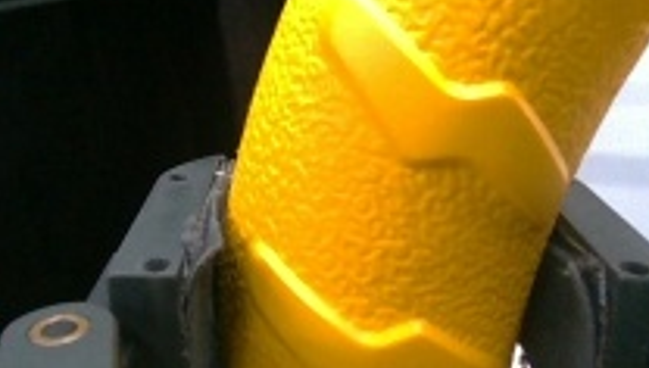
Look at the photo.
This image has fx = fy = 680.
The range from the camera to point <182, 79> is 1489 mm.
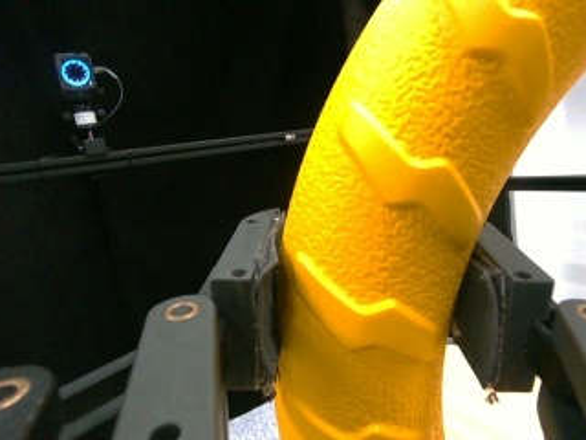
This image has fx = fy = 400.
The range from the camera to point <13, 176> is 883 mm.
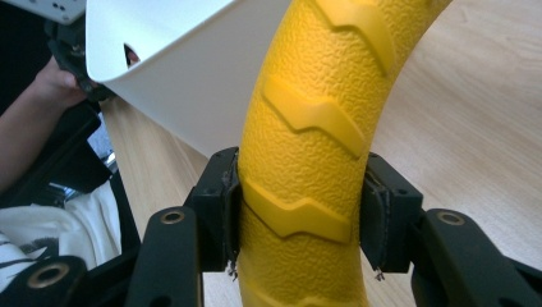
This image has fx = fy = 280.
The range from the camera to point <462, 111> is 218 mm.
